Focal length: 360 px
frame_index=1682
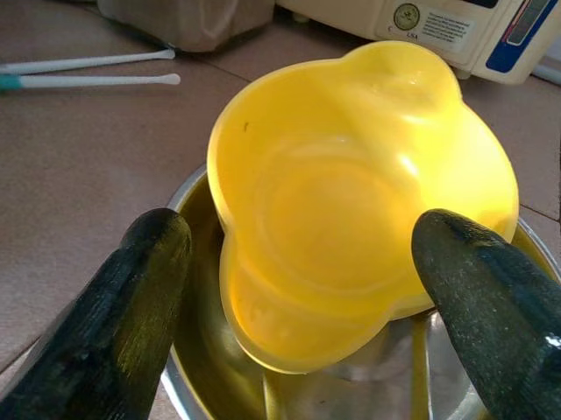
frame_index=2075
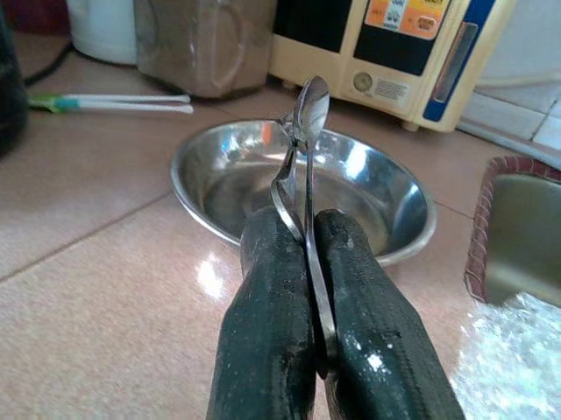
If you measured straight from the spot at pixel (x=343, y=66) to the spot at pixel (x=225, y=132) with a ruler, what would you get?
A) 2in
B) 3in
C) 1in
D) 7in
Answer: D) 7in
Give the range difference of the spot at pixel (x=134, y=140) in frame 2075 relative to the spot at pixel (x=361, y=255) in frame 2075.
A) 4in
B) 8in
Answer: B) 8in
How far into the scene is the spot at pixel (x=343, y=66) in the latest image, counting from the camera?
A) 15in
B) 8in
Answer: A) 15in
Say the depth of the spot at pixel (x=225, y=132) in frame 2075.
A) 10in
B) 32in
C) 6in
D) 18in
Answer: A) 10in
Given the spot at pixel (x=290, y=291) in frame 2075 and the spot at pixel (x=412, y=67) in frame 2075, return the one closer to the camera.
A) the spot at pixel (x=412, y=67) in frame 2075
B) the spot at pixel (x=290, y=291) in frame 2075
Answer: B) the spot at pixel (x=290, y=291) in frame 2075
